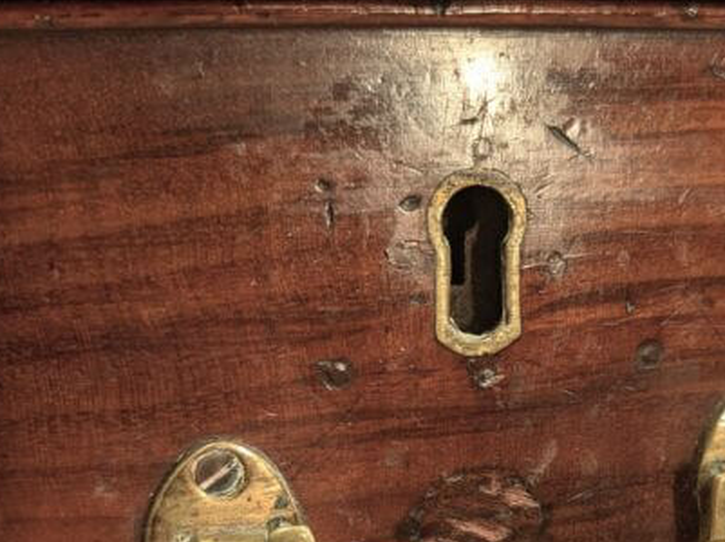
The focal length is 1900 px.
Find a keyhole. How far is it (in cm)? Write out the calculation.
Location: (476, 261)
Endpoints: (476, 355), (480, 168)
Size in pixels = √((480 − 476)² + (355 − 168)²) = 187 px
Physical size ≈ 3.1 cm
Distance = focal length × physical size ÷ size in pixels = 1900 × 3.1 ÷ 187 = 31.5 cm
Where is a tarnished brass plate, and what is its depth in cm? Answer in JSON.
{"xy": [216, 512], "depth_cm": 30.9}
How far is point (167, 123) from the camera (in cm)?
29.6
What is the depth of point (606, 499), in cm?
33.0
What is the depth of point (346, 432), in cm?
31.4
